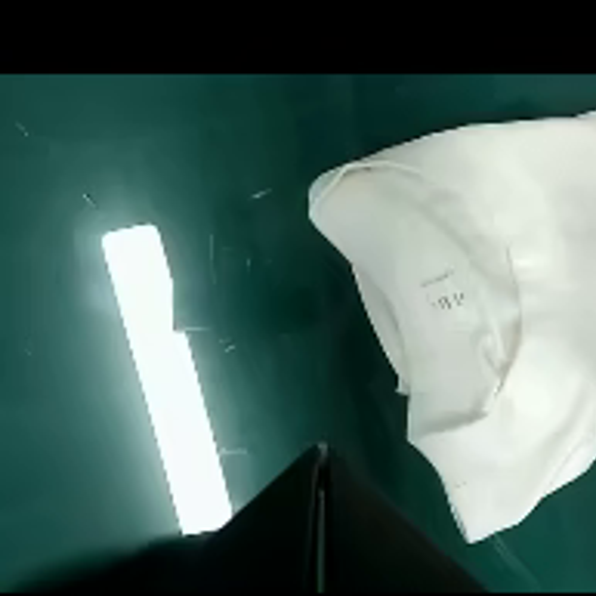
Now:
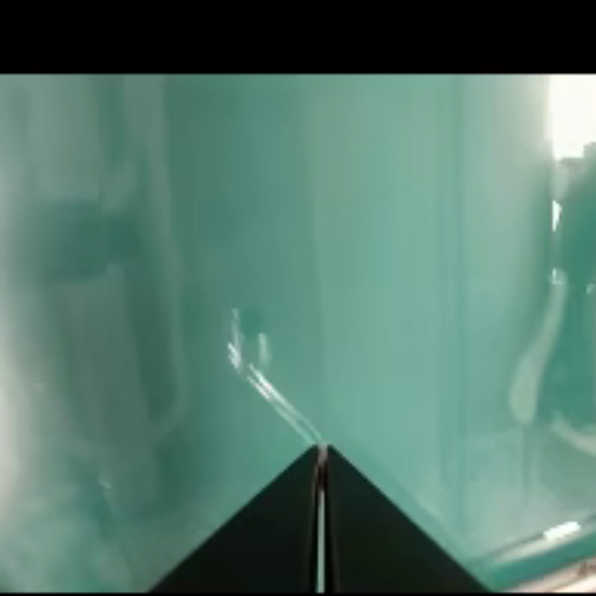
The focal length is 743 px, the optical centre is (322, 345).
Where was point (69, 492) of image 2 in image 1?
out of view
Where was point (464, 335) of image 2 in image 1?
out of view
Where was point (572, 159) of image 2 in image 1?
out of view
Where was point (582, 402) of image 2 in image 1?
out of view
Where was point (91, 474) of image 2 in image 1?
out of view
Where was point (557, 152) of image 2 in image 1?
out of view
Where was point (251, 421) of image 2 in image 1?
out of view
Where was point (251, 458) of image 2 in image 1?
out of view
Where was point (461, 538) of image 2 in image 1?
out of view
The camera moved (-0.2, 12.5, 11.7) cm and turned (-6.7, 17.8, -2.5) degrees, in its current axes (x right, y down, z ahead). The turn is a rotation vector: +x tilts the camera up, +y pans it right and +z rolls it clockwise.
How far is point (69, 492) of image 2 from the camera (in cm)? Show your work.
Same point in image 1: out of view, so can't triangulate
Depth ~ 34.6 cm
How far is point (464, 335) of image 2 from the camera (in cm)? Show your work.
Same point in image 1: out of view, so can't triangulate
Depth ~ 40.5 cm
